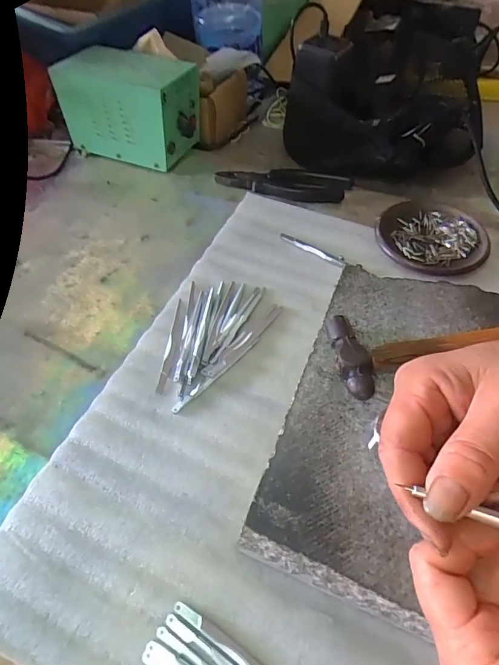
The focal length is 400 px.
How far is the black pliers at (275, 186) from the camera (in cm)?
49.6
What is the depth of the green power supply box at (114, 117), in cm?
53.2
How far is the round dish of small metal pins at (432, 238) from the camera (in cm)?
43.5
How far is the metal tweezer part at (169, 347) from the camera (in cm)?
37.5
